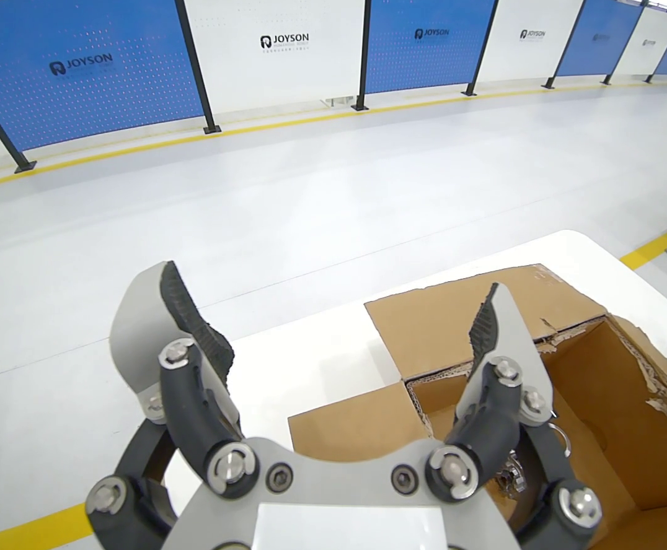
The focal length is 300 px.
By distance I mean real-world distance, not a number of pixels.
Straight-line distance, the spot at pixel x=87, y=357 to the spot at pixel x=22, y=297: 0.56 m.
Along the camera's viewing axis, the spot at pixel x=569, y=77 is 3.82 m out.
From the viewpoint of this photo, the spot at pixel x=22, y=297 is 1.34 m away.
The range from the camera to the spot at pixel x=87, y=357 is 1.16 m.
Between the spot at pixel x=477, y=147 and the spot at pixel x=232, y=67, the distance is 2.07 m.
The z-distance from the camera to the spot at pixel x=276, y=386 is 0.46 m.
In this image, the depth of the spot at pixel x=232, y=67 is roughly 2.23 m.
